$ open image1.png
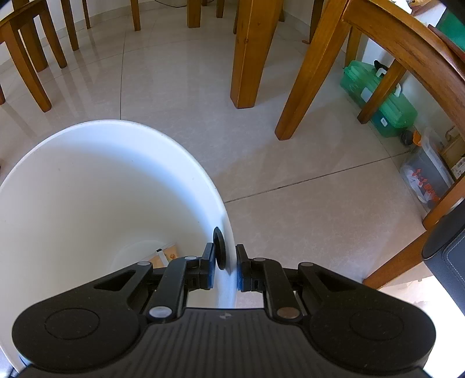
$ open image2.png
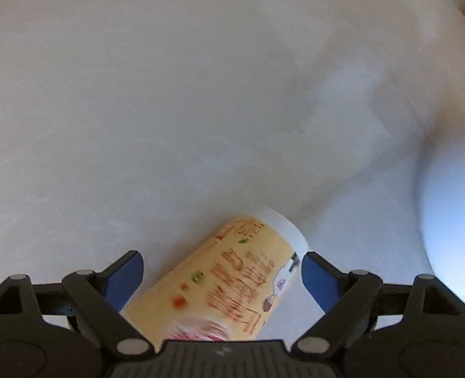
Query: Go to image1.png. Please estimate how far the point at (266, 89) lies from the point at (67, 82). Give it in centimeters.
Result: 71.4 cm.
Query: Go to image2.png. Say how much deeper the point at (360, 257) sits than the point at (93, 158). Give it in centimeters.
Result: 3.4 cm.
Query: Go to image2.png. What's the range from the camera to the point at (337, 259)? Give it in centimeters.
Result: 23.8 cm.
